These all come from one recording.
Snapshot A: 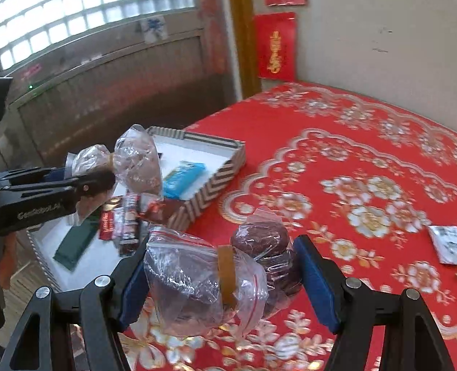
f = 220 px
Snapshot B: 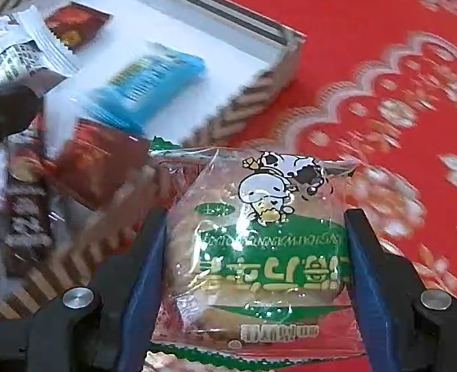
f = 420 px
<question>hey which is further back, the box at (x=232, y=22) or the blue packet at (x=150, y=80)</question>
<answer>The box</answer>
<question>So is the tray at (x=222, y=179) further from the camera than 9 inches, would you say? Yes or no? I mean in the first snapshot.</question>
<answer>Yes</answer>
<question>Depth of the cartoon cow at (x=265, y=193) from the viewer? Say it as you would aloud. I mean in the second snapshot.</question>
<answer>Four inches</answer>
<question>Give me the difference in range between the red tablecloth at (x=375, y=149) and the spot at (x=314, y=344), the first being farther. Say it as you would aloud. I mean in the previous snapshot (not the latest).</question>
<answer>Eight inches</answer>
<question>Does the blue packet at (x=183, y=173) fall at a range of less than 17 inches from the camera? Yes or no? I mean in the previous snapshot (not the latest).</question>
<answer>Yes</answer>
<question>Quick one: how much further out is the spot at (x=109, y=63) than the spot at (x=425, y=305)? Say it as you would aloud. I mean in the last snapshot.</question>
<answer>Eight inches</answer>
